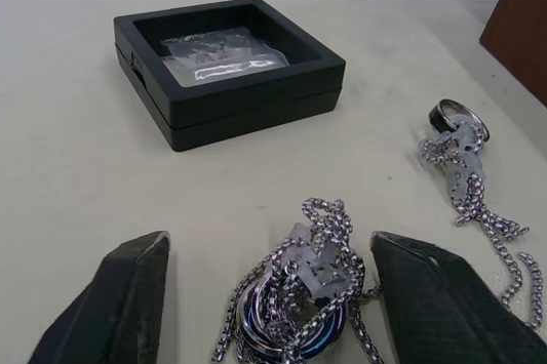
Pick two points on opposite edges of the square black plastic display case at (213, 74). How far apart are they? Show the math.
True size ≈ 7.8 cm
Opposite edges: (133, 86), (338, 56)
Size in the image = √((338 − 133)² + (86 − 56)²) = 207 px
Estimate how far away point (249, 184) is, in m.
0.13
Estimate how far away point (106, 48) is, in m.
0.18
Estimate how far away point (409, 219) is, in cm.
11.9
